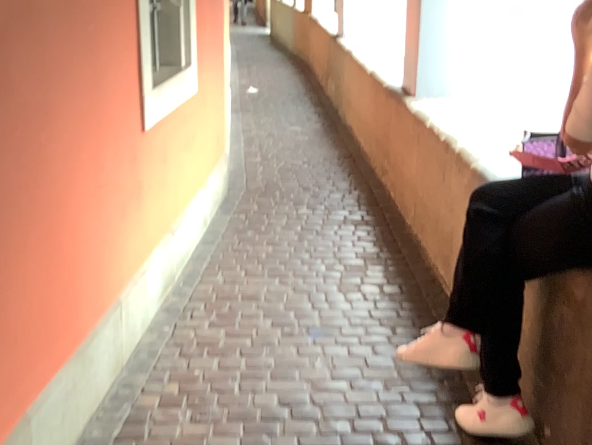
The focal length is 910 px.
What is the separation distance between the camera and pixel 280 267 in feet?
13.9

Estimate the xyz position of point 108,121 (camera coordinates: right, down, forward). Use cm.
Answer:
(-60, -32, 292)

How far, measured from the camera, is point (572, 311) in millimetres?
2372

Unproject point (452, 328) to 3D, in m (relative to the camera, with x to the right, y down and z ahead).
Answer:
(0.43, 0.29, 2.47)

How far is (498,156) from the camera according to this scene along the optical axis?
421cm

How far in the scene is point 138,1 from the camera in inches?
132

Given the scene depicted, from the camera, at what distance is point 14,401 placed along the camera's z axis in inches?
86.0

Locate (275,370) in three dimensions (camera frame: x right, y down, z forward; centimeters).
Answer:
(-7, 52, 316)

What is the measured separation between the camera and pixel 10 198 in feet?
6.95

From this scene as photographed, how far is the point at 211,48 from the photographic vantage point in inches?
191

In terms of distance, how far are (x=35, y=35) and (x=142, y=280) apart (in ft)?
4.36

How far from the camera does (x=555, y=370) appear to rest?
2489 mm

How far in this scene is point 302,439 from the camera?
106 inches
